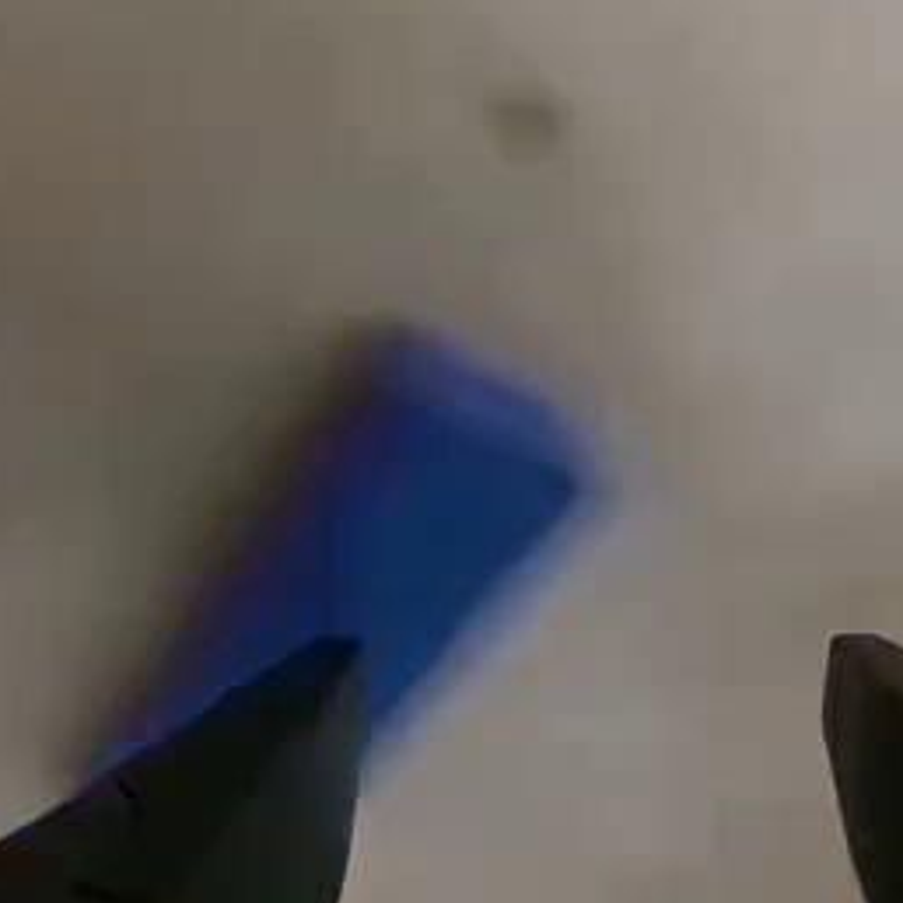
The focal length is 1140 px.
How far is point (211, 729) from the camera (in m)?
0.082
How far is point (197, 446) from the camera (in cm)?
11.7
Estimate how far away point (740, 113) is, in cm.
10.7
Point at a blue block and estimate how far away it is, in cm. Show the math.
Position in the image: (362, 547)
Edges: (250, 528), (444, 661)
Size in the image = sqrt((444 - 250)^2 + (661 - 528)^2) = 235 px
Physical size ≈ 2.8 cm
Distance from the camera = focal length * physical size / size in the image = 1140 * 2.8 / 235 = 13.6 cm
